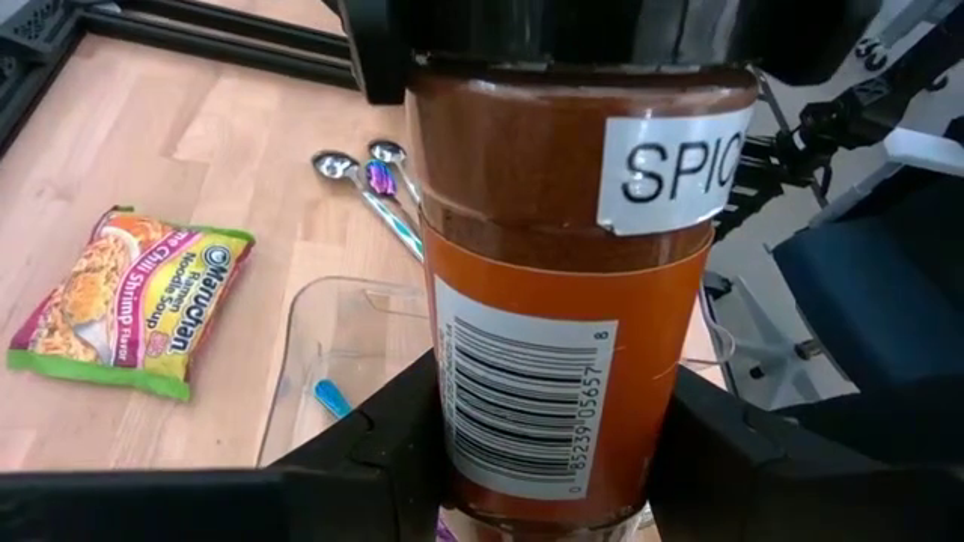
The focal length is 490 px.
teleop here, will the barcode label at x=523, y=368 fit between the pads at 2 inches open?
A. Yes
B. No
A
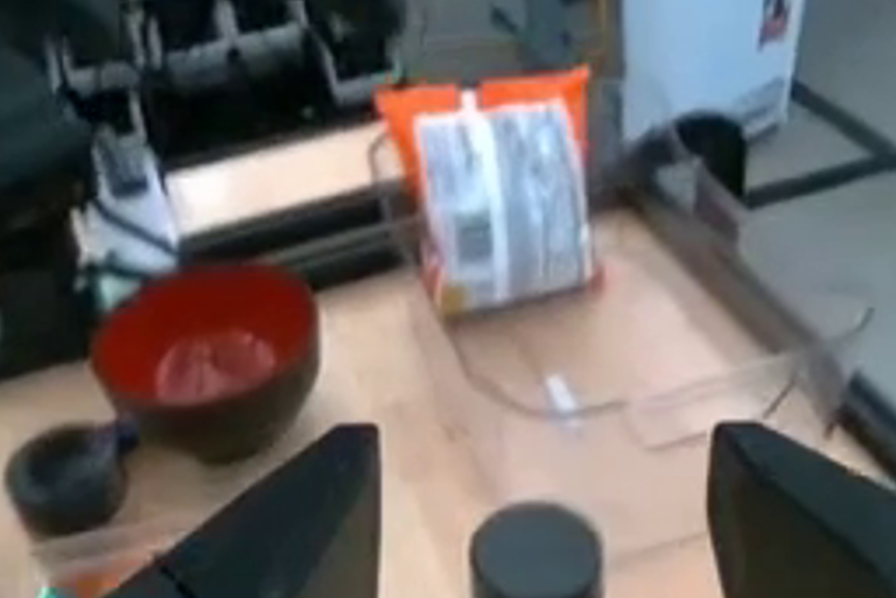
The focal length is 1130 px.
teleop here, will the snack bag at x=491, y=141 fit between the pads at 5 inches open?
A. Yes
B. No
A
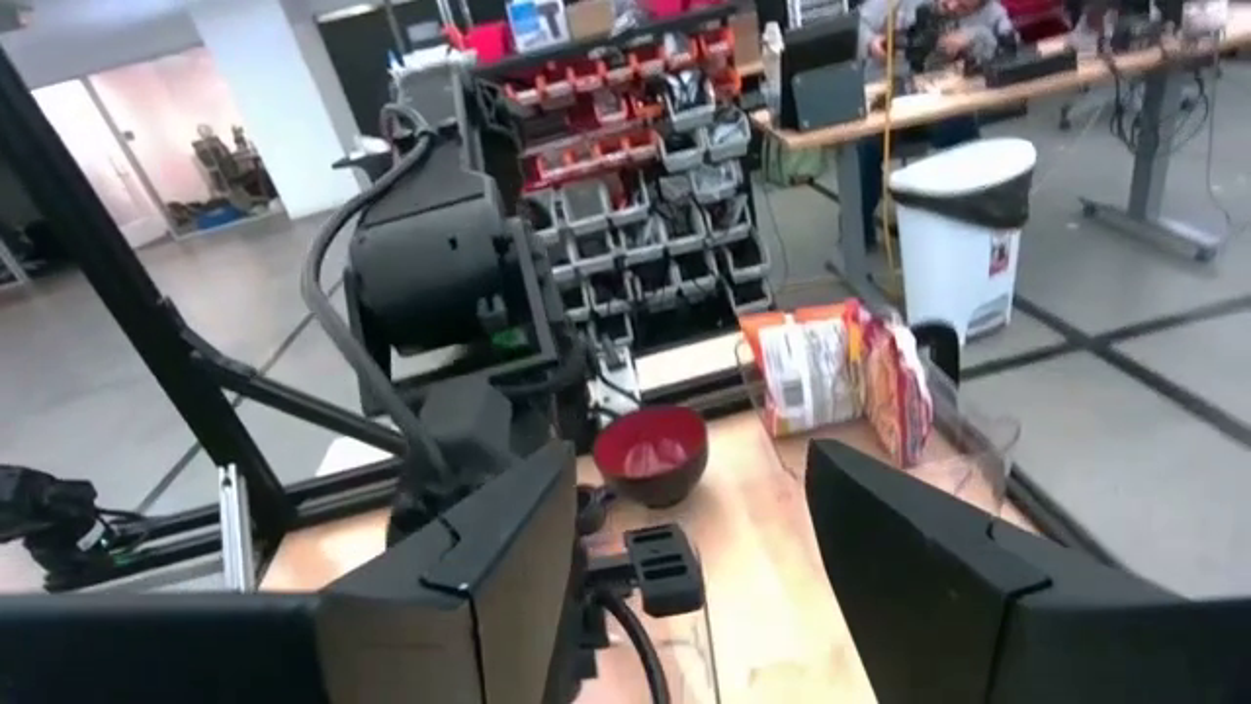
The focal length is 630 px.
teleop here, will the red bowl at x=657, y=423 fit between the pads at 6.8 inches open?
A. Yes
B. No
A
